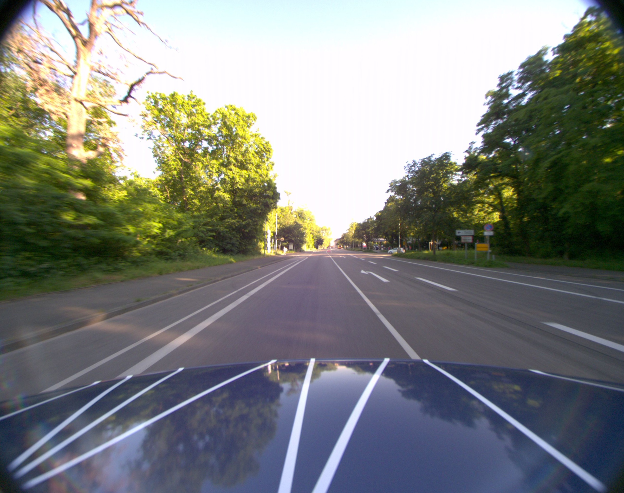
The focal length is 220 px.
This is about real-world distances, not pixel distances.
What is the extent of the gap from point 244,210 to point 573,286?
26.3 meters

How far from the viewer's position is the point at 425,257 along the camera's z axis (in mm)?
25308

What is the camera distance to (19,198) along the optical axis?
24.4 feet

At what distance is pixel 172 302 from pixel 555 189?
79.5 ft

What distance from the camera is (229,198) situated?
27500mm

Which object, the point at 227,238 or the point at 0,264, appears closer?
the point at 0,264

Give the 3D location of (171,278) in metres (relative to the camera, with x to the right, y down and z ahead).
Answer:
(-7.59, 1.56, 11.73)

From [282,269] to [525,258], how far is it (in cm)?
2271

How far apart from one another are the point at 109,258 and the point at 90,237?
272 centimetres

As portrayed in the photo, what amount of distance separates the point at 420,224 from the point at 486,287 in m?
19.6

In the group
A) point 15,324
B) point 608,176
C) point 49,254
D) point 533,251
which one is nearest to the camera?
point 15,324

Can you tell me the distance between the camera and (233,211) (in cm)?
2690

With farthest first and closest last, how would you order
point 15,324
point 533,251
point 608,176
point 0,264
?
point 533,251, point 608,176, point 0,264, point 15,324

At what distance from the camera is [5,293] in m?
6.22

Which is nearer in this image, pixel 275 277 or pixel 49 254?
pixel 49 254

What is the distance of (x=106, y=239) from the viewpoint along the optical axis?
9.72 metres

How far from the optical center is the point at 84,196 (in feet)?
35.2

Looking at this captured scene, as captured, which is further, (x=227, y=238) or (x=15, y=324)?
(x=227, y=238)

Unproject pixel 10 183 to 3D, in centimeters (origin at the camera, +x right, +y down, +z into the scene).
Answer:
(-989, -214, 717)

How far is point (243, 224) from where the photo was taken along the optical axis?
82.7 feet

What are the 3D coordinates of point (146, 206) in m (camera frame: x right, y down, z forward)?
(-10.73, -2.74, 14.09)

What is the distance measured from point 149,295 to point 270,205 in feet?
62.2

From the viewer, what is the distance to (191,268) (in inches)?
586
